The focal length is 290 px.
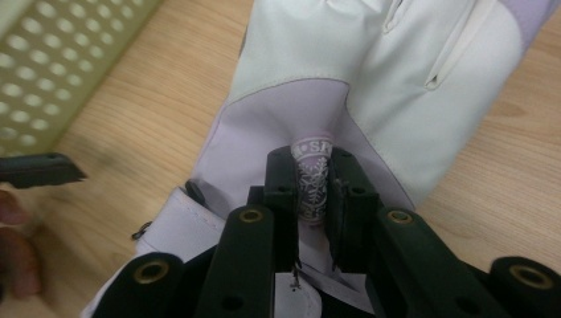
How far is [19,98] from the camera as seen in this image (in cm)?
20.7

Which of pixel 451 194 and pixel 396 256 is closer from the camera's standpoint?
pixel 396 256

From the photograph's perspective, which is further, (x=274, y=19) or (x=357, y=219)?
(x=274, y=19)

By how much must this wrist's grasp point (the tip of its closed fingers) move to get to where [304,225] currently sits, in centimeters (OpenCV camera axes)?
(-0.1, 1.5, -1.9)

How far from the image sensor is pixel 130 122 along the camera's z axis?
24.3cm

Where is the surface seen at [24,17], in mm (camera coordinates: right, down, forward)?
(-168, -93, 189)

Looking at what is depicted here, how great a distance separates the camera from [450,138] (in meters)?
0.106

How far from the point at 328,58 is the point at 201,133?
154 millimetres

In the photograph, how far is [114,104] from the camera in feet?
0.822

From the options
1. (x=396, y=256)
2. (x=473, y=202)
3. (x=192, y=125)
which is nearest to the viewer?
(x=396, y=256)

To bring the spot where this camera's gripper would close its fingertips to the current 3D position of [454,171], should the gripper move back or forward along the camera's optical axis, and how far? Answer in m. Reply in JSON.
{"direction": "forward", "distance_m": 0.077}

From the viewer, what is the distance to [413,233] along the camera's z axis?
64 mm

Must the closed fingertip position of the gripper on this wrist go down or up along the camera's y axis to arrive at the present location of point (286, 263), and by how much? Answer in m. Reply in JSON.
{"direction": "down", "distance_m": 0.022}

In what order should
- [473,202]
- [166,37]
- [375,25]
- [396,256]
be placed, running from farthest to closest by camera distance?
[166,37]
[473,202]
[375,25]
[396,256]

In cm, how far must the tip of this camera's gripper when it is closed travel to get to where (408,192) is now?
4.3

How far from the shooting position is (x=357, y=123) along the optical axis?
0.361 feet

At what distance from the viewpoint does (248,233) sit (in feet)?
0.209

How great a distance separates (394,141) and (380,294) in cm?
5.9

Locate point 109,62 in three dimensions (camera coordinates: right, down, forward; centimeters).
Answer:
(-15.4, -8.6, 25.7)

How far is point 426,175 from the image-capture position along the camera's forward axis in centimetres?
11.3

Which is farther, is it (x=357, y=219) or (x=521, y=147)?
(x=521, y=147)

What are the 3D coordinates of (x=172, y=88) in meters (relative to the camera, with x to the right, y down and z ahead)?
(-0.092, -0.060, 0.246)

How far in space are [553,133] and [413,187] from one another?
14.7 cm

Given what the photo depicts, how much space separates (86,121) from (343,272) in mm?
260

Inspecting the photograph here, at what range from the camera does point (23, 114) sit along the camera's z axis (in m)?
0.214

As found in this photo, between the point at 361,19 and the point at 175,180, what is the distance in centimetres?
17.7

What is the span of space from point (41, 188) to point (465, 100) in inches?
11.80
